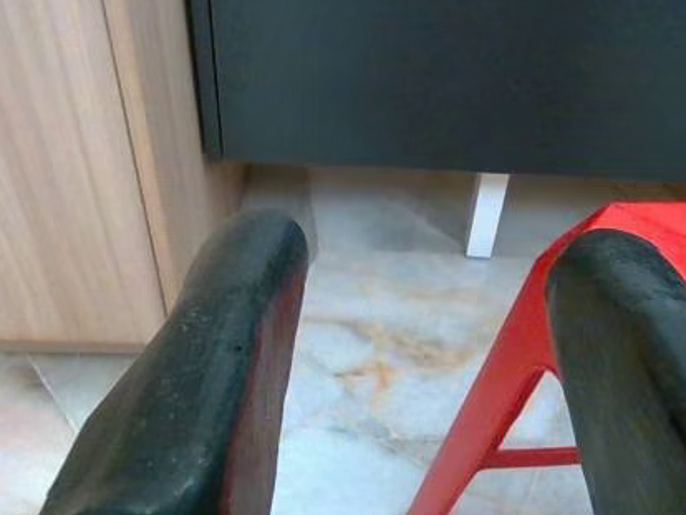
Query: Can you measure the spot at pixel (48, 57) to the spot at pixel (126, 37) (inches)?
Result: 2.4 inches
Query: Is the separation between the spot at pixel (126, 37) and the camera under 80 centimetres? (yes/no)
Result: yes
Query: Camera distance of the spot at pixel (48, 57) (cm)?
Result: 49.0 centimetres
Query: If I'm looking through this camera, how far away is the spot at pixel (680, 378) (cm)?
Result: 6.7 centimetres
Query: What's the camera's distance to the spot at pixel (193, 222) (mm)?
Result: 700 millimetres
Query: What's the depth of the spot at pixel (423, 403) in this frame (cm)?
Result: 78.6 centimetres
